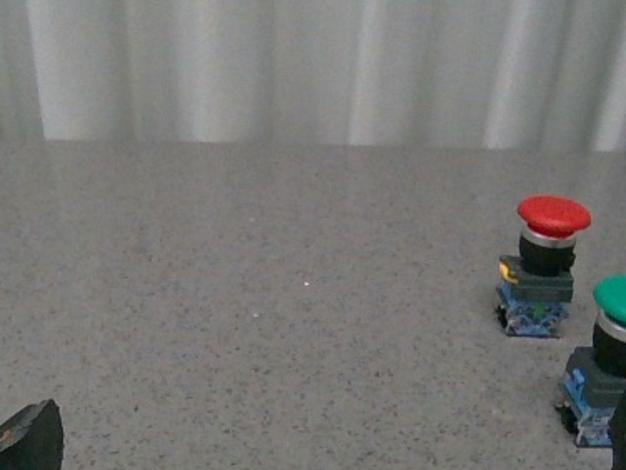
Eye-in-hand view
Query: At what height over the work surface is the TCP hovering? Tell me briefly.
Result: The tips are 15.1 cm up.
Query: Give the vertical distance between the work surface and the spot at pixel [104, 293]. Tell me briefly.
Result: Its height is 0.0 cm.
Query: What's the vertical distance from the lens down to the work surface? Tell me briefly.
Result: It's 21.9 cm up.
